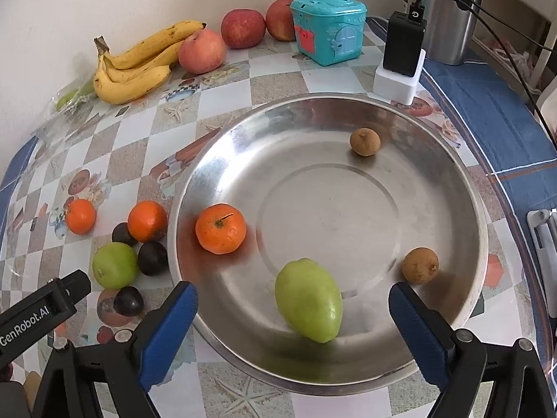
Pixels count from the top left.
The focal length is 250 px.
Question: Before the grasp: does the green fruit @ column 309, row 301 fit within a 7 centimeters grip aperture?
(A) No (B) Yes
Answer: (B)

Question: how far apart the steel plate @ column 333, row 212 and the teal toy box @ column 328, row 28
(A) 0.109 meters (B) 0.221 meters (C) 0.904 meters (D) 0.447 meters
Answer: (B)

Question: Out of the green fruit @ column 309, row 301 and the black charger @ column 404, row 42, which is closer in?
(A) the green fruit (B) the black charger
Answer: (A)

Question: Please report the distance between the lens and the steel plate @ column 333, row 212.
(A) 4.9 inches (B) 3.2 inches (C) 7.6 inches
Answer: (C)

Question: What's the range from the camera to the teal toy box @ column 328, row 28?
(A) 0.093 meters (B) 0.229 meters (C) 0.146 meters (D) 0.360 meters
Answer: (B)

